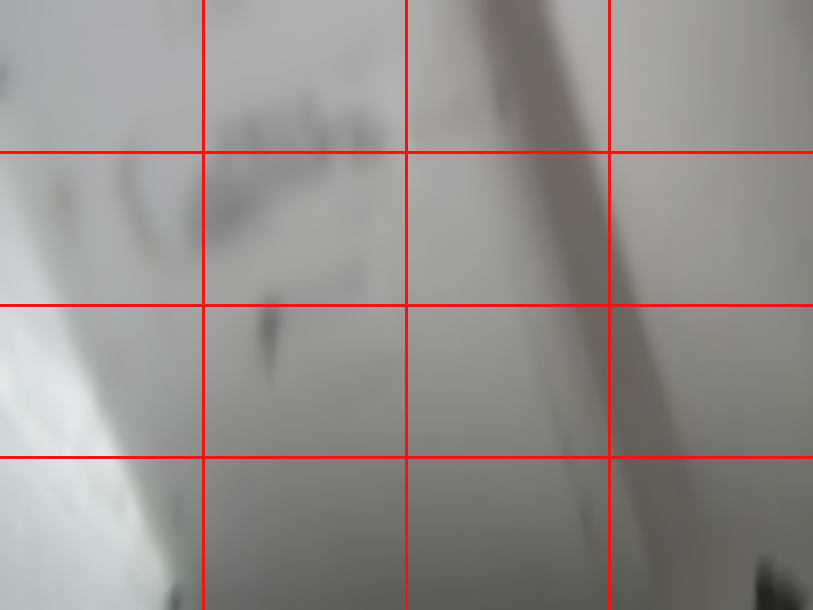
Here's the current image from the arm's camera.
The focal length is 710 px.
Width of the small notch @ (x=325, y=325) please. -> 1.4 centimeters
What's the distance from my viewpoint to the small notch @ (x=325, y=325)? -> 7.7 centimeters
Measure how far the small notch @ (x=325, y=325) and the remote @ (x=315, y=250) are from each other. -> 0.8 centimeters
